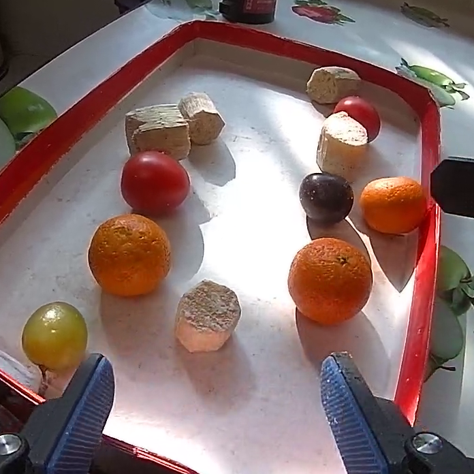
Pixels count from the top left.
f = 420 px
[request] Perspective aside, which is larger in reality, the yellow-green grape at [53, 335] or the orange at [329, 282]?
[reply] The orange
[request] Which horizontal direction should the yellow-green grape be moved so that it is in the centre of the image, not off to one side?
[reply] Right
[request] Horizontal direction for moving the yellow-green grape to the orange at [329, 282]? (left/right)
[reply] Right
